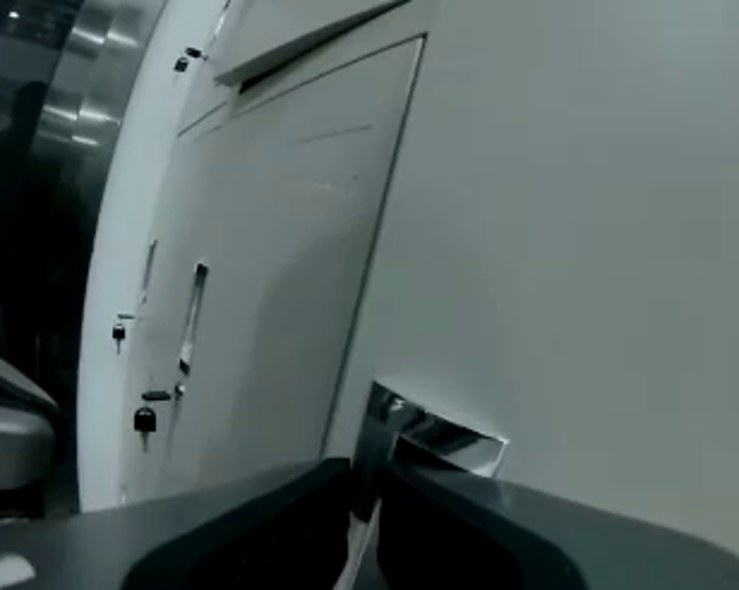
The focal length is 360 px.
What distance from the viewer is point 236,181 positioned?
296 mm

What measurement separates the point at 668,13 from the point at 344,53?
0.180 meters

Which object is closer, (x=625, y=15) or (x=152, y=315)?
(x=625, y=15)

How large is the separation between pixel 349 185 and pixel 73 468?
2.677ft

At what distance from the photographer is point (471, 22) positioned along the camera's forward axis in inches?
5.26

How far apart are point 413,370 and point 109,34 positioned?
0.780m

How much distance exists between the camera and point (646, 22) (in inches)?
3.19

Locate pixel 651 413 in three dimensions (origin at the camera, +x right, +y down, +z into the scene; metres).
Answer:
(0.071, 0.030, 0.076)

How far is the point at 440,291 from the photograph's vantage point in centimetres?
13.0

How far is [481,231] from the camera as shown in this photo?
0.396ft

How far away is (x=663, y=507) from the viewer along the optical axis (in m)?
0.068

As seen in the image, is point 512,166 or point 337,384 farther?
point 337,384

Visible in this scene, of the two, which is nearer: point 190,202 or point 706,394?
point 706,394

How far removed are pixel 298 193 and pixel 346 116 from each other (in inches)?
2.14

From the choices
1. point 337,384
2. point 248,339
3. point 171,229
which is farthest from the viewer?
point 171,229

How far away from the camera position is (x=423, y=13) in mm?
156

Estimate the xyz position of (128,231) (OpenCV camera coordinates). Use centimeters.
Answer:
(-43.7, -11.4, 58.5)

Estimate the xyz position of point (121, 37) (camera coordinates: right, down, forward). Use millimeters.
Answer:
(-452, -465, 498)

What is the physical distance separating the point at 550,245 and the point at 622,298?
0.087 feet

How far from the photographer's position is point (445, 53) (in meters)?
0.143

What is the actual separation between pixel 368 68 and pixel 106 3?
689 mm

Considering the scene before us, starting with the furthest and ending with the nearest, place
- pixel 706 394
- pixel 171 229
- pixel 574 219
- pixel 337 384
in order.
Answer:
1. pixel 171 229
2. pixel 337 384
3. pixel 574 219
4. pixel 706 394

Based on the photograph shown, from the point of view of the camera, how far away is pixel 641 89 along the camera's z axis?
0.084 m
